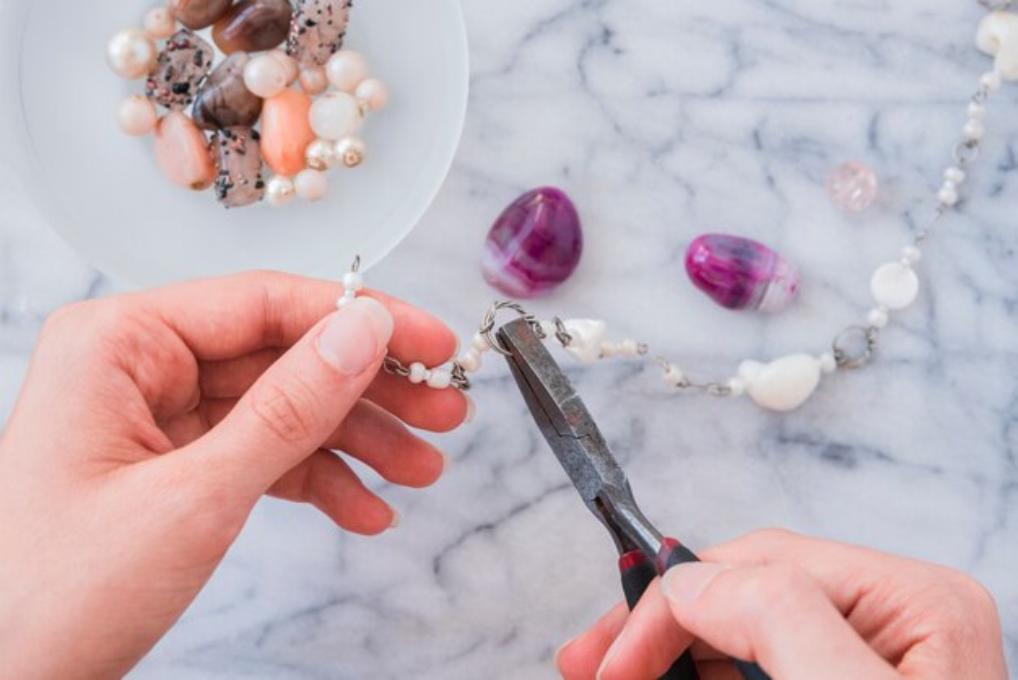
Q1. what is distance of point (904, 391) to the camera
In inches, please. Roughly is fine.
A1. Point (904, 391) has a depth from the camera of 20 in.

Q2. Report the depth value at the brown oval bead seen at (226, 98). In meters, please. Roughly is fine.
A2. The brown oval bead seen at (226, 98) has a depth from the camera of 0.48 m.

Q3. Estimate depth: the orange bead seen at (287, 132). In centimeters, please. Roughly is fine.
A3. The orange bead seen at (287, 132) sits 49 cm from the camera.

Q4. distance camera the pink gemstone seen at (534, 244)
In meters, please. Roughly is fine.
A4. In this image, the depth of the pink gemstone seen at (534, 244) is roughly 0.48 m.

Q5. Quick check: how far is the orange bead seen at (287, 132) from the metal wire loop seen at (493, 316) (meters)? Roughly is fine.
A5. The segment joining the orange bead seen at (287, 132) and the metal wire loop seen at (493, 316) has a length of 0.08 m.

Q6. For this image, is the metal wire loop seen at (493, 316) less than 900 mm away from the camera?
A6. yes

